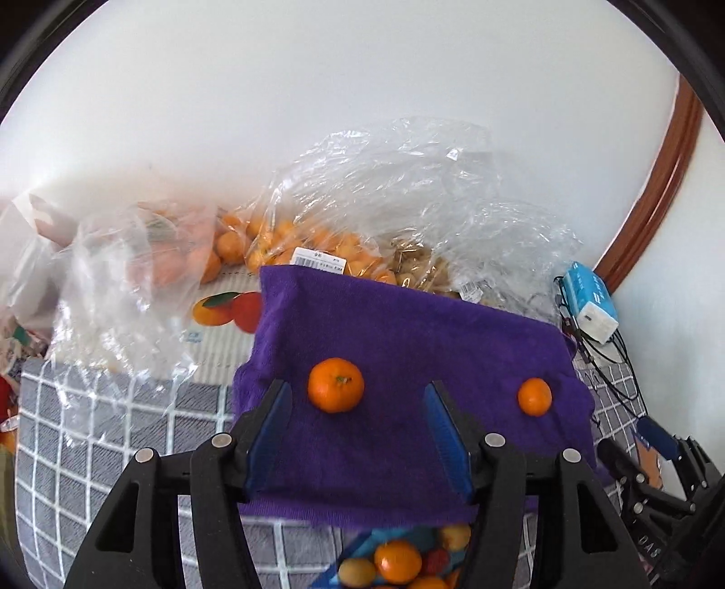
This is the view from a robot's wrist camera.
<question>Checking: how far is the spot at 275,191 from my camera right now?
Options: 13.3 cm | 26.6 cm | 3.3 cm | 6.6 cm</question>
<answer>26.6 cm</answer>
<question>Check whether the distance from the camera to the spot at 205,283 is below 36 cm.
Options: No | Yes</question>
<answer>Yes</answer>
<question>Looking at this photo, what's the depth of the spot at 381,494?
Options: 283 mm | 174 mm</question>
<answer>174 mm</answer>
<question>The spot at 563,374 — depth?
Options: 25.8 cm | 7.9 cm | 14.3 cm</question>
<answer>25.8 cm</answer>
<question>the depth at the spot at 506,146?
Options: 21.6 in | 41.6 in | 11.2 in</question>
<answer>11.2 in</answer>
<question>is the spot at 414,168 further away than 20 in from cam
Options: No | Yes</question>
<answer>No</answer>
